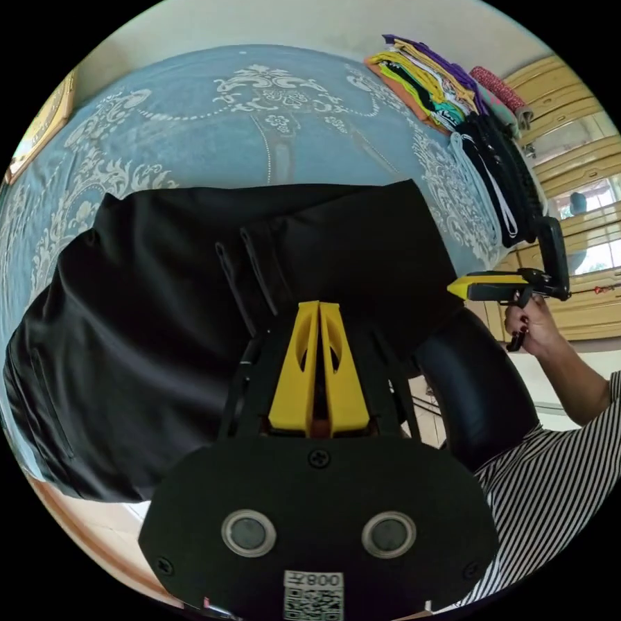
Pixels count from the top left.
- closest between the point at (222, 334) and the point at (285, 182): the point at (222, 334)
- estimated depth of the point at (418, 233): 376 mm
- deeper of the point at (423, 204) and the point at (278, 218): the point at (423, 204)
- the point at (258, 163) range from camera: 315 mm
